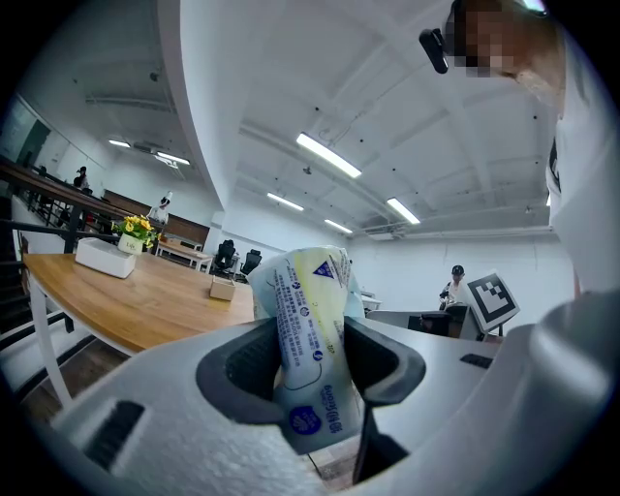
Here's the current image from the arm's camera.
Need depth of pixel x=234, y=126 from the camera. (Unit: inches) Maybe 87.8 in.
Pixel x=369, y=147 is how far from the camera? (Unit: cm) 265.9 cm from the camera.
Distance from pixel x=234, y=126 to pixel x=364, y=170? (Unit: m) It's about 3.089 m.
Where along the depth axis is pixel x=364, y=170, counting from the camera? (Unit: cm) Approximately 330.5 cm.
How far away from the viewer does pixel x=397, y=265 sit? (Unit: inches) I'd estimate 189.2 in.
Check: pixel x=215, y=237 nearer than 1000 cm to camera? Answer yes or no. yes
